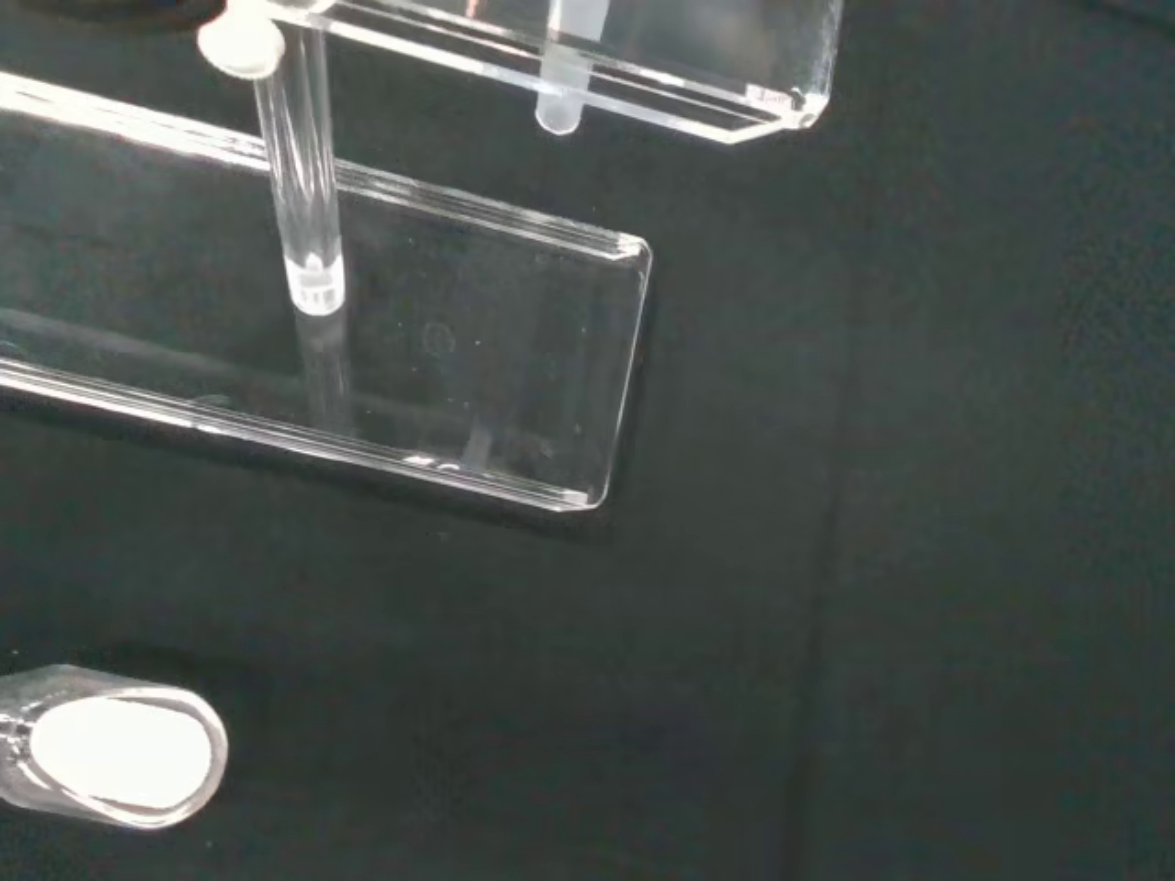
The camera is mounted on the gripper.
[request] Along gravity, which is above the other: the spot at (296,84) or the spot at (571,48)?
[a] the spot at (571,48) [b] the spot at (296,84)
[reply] a
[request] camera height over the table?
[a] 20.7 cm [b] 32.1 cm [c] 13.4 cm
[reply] b
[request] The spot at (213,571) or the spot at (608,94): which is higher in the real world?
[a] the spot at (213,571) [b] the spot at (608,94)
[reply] b
